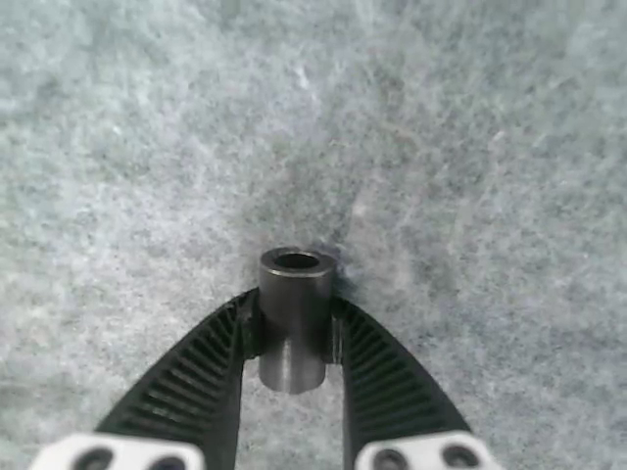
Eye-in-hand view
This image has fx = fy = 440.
what is distance between the spot at pixel (170, 218) and the upright black sleeve at pixel (295, 295)
(in inches)
Answer:
1.6 inches
Give me the range from the camera to the upright black sleeve at pixel (295, 295). (in inches)
Answer:
4.2 inches
what depth is the spot at pixel (324, 140) at
(in inches)
Answer:
4.4 inches
What depth would a depth sensor at the camera report for the spot at pixel (432, 334)? (in inches)
Answer:
5.0 inches
Which one is deeper in the image, the spot at pixel (352, 322) or the spot at pixel (513, 377)?
Answer:
the spot at pixel (513, 377)
How far from the camera would you say the spot at pixel (170, 218) is? (in inches)
Answer:
4.7 inches
is the spot at pixel (111, 138) closer than 8 inches to the camera
True or false?
Answer:
true
